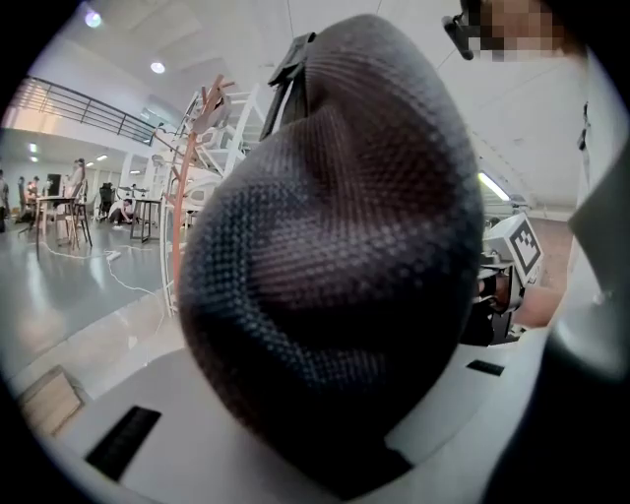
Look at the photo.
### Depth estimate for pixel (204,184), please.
I'd say 89.3 centimetres.

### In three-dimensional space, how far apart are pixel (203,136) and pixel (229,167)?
About 40.4 centimetres, straight-line.

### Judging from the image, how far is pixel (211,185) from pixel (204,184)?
Looks like 5.4 centimetres.

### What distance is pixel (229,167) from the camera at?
It's about 83.1 centimetres away.

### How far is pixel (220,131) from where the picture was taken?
78.9 centimetres from the camera.

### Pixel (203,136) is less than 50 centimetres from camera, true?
No

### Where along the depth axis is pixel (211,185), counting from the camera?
It's about 92.0 centimetres away.

